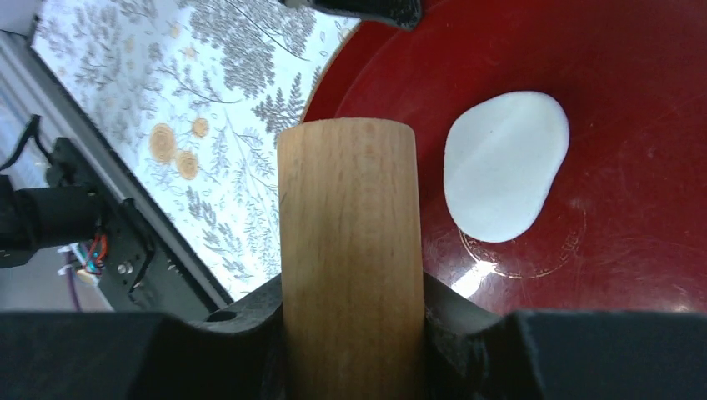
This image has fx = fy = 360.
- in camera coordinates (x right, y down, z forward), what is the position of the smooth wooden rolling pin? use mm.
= (-2, -8, 76)
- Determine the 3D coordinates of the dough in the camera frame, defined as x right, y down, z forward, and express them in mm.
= (86, -39, 204)
